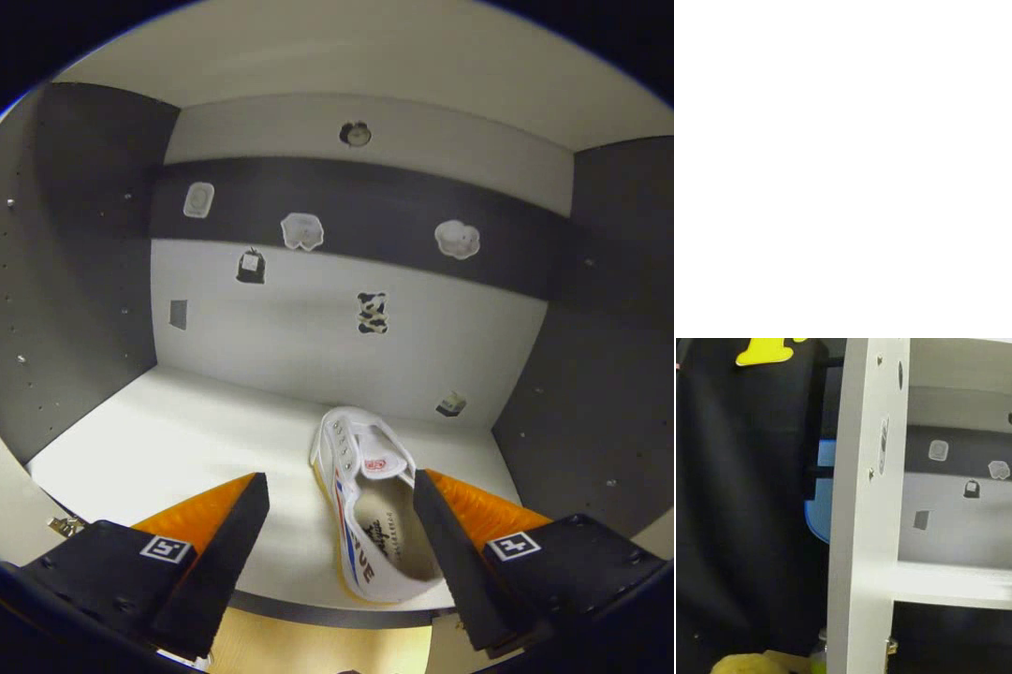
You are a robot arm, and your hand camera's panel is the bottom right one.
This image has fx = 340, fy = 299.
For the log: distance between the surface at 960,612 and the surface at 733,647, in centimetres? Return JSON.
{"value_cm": 63.4}
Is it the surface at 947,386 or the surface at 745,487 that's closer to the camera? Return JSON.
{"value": "surface at 947,386"}
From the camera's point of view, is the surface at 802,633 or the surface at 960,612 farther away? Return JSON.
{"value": "surface at 802,633"}
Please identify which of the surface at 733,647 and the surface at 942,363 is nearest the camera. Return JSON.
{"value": "surface at 942,363"}
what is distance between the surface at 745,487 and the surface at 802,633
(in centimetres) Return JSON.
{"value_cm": 46.1}
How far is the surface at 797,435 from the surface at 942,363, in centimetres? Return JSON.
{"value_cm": 41.7}
